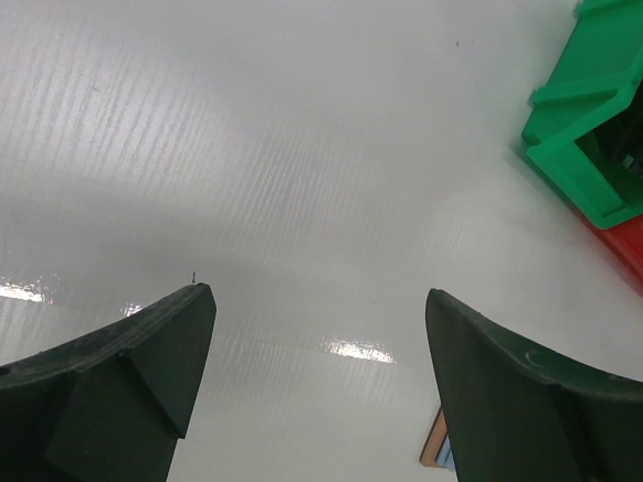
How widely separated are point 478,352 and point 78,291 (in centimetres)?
20.4

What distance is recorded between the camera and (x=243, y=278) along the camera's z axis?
10.19 inches

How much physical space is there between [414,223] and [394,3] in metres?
0.146

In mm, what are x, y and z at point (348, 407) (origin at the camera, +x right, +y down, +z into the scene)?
(19, 119, 306)

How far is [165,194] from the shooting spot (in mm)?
233

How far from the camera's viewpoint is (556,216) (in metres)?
0.379

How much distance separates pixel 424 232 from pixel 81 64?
9.12 inches

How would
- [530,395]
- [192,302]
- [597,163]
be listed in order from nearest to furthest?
[530,395] < [192,302] < [597,163]

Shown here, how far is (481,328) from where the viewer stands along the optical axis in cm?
10.1

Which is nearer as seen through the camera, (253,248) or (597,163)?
(253,248)

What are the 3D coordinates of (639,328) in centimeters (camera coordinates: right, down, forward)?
(35.6, 9.8, 46.9)

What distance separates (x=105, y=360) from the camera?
0.083 m

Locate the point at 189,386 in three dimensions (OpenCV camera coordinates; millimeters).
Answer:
(-38, 42, 126)

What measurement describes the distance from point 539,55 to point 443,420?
306 mm

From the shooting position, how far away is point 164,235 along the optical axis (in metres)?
0.236

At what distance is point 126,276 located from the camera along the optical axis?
230mm

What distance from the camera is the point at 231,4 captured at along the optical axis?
23.5 cm

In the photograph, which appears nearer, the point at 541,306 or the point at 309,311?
the point at 309,311

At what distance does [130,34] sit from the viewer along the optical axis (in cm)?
21.7

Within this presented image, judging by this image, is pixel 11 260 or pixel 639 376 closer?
pixel 11 260

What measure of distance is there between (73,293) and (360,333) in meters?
0.178

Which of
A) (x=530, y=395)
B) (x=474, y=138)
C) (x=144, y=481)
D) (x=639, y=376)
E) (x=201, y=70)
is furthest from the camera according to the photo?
(x=639, y=376)

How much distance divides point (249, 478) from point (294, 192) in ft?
0.613
